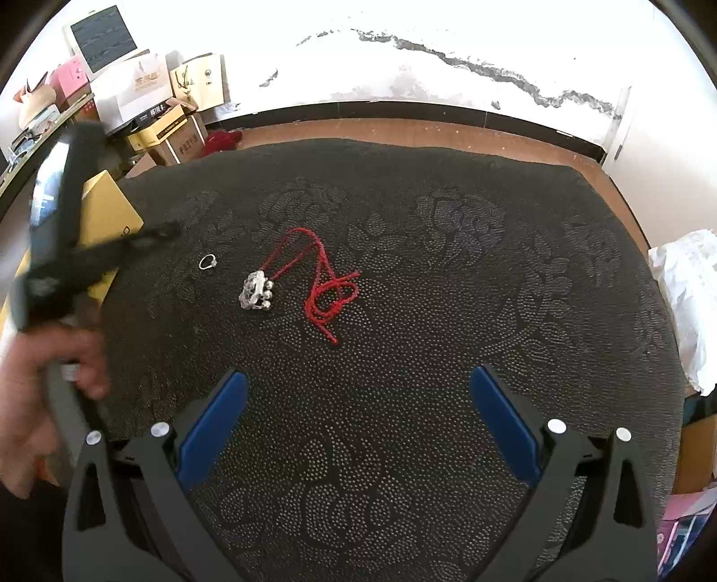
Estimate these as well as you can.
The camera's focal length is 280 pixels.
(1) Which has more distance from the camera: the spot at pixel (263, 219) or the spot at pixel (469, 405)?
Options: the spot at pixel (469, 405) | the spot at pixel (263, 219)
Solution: the spot at pixel (263, 219)
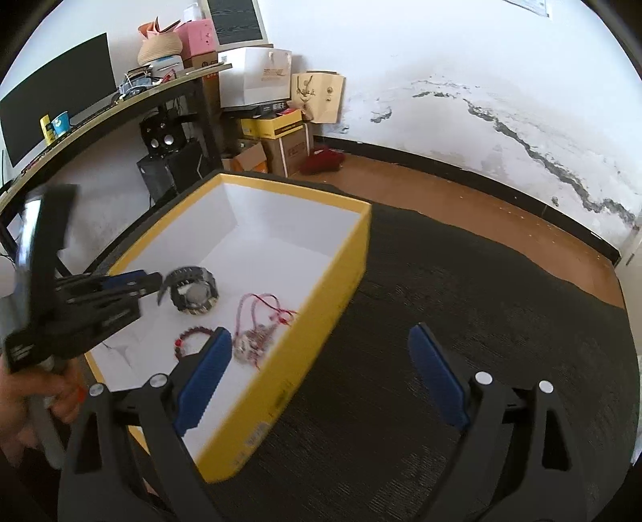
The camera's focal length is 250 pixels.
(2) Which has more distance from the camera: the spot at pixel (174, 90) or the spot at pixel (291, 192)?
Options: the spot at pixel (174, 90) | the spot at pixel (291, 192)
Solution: the spot at pixel (174, 90)
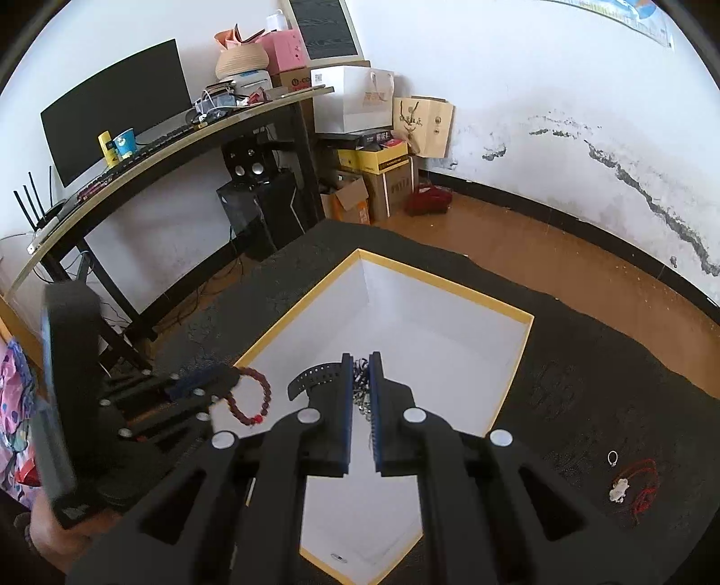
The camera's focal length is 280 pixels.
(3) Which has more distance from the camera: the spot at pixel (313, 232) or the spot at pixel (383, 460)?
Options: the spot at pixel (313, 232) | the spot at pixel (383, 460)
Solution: the spot at pixel (313, 232)
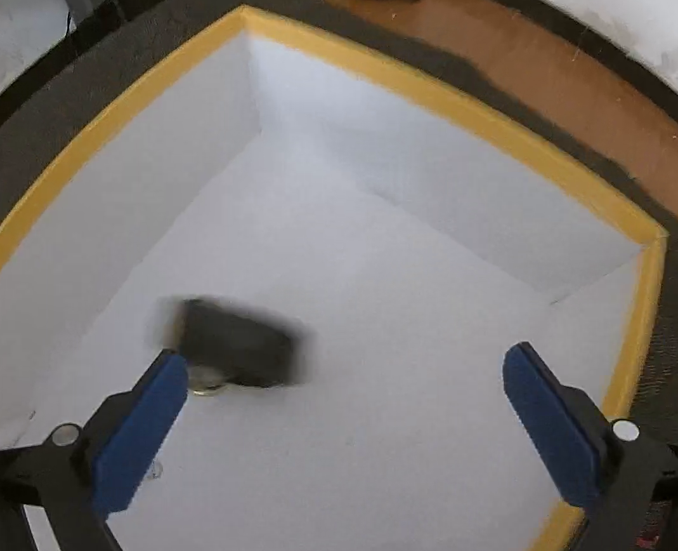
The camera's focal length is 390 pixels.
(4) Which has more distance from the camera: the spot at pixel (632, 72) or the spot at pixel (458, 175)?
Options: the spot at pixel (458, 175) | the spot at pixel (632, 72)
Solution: the spot at pixel (632, 72)
